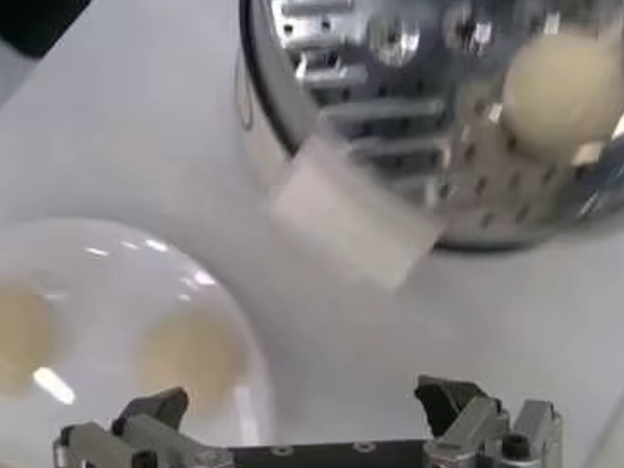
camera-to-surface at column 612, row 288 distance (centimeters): 55.9
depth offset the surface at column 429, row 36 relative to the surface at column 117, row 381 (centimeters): -6.6
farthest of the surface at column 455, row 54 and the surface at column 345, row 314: surface at column 345, row 314
